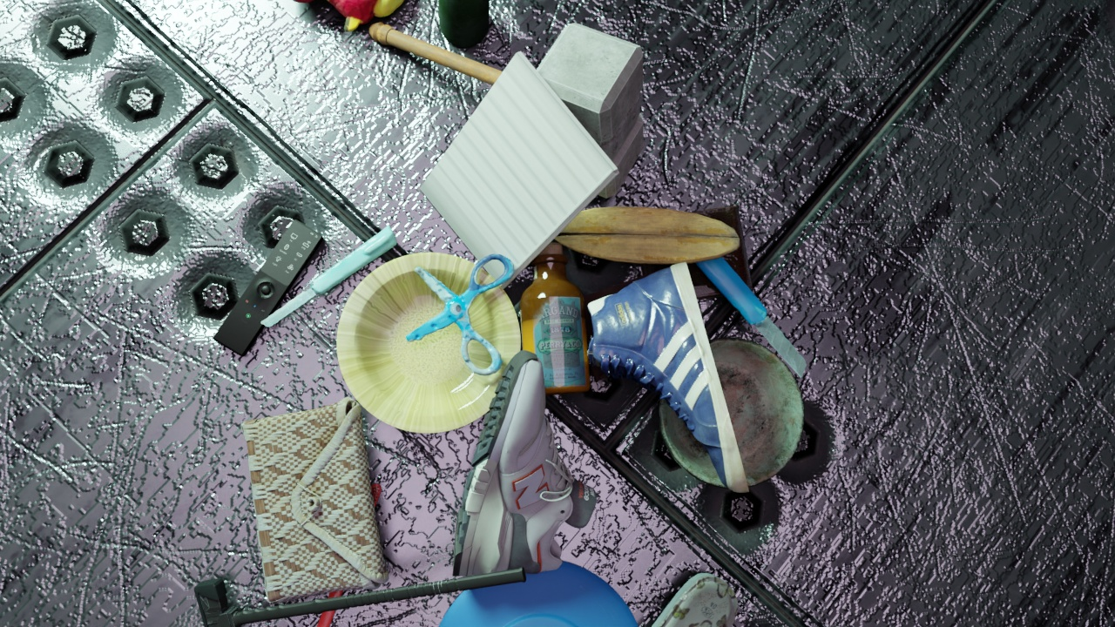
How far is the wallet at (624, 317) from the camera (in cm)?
85.6
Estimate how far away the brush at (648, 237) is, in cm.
84.3
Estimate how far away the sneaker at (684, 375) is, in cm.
78.6
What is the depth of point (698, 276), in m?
0.86
